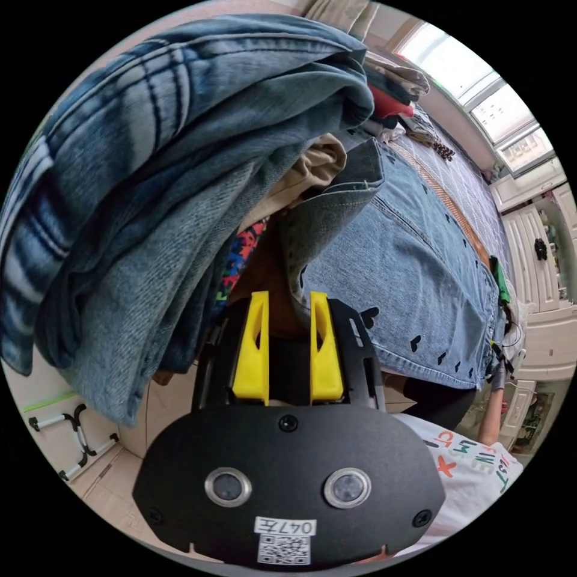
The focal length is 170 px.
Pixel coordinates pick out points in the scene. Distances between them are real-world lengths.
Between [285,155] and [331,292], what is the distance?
0.325 metres

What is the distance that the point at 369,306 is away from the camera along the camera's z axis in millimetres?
453

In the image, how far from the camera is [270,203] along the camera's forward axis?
10.15 inches

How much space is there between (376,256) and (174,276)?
1.729 feet

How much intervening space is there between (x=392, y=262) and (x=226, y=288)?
0.517 meters

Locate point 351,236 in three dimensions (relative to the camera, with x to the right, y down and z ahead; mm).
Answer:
(179, -169, 462)

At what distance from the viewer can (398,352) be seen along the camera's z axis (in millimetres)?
471

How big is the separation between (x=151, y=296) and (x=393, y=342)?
1.904 feet

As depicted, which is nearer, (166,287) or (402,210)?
(166,287)

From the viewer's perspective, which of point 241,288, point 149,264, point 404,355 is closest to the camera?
point 149,264

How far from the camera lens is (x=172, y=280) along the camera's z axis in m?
0.112

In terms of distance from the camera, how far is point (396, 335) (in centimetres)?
47.2

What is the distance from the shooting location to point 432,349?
1.747ft

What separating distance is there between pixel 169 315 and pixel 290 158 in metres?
0.230

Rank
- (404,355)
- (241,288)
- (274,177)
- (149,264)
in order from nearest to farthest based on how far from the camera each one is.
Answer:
(149,264) < (274,177) < (241,288) < (404,355)

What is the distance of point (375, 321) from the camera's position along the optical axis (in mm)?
451

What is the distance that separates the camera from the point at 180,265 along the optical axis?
0.370 feet

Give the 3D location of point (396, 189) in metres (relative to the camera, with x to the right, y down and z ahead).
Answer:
(0.463, -0.455, 0.566)

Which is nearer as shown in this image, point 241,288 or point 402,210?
point 241,288

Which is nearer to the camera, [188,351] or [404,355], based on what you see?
[188,351]

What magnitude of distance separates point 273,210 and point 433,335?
2.411 feet

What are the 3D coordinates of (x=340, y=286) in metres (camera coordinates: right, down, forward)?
(0.132, -0.019, 0.435)

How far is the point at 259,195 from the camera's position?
17.2 centimetres
